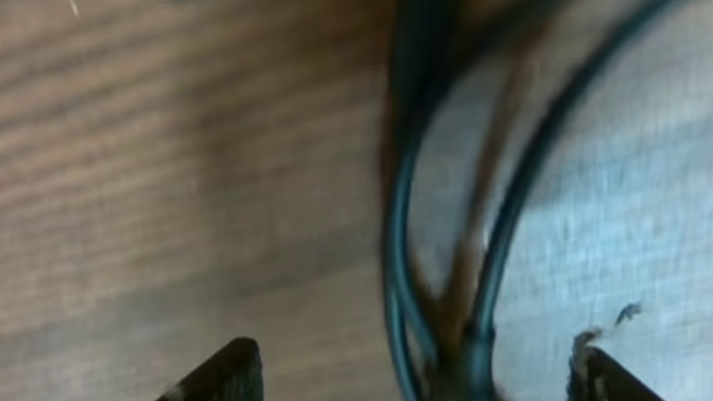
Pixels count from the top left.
**What's the distance to point (290, 222) from the camera position in centimeters? Round it. Just the number.**
12

**Has point (499, 137) got more than 7 cm of space between it and the camera?**
Yes

**If you stretched a string from point (518, 291) straight to point (499, 137), how long would it be in centimeters? Round it. Just the number.**
4

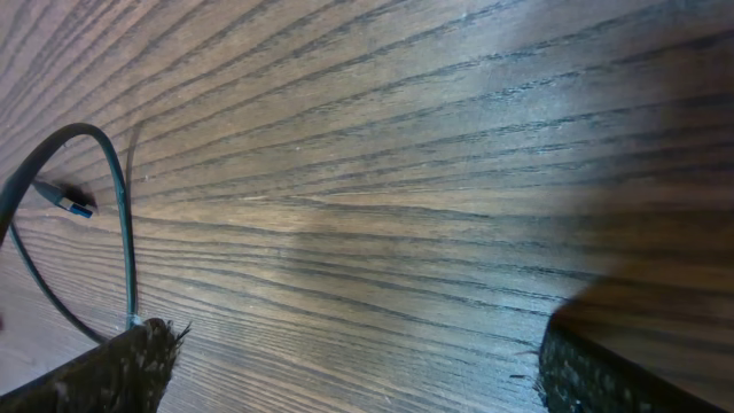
**What's the distance to point (687, 248) from the camera position in centimeters? Round it. Just the number.**
8

**Has point (100, 291) got more than 50 cm of space between it and the camera?**
No

**If you stretched a string from point (169, 256) straight to point (170, 387), how long would it be in centimeters? Round it. Just the number.**
11

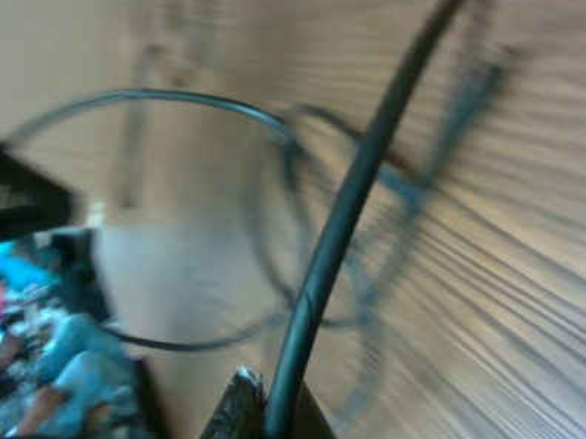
**What's the distance to point (74, 113) from the camera position in centimeters? Round it. Just the number.**
83

**Has point (265, 317) got more than 21 cm of space between it and the camera?**
Yes

**If you stretched a string from point (238, 311) straight to point (74, 113), how long would it be in centimeters? Round it. Just the number.**
63

